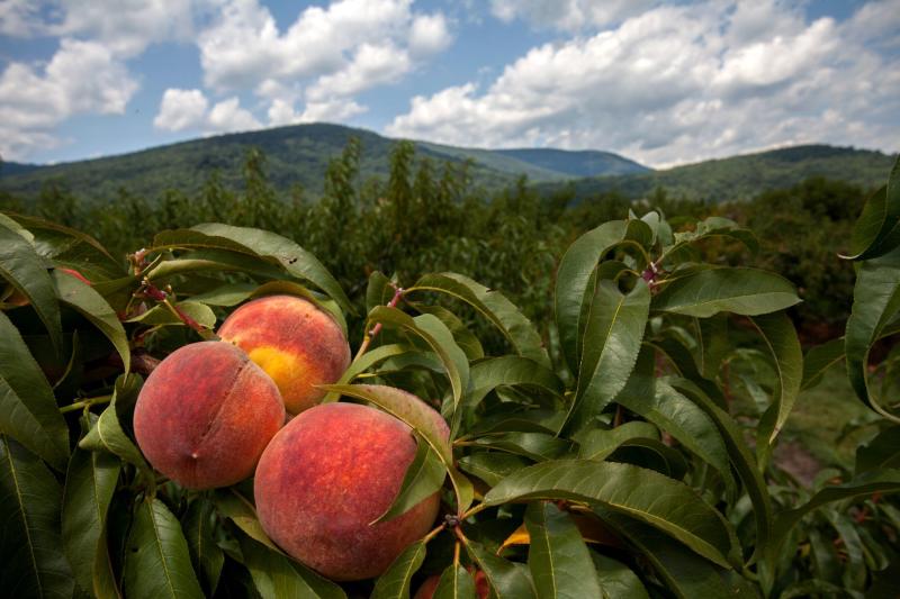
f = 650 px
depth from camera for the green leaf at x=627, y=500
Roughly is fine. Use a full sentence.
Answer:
The photo places the green leaf at x=627, y=500 at a depth of 0.27 metres.
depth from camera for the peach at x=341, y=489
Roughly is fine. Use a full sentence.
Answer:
The photo places the peach at x=341, y=489 at a depth of 0.28 metres.
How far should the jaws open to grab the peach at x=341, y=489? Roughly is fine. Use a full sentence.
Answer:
The estimated width of the peach at x=341, y=489 is 0.07 metres.
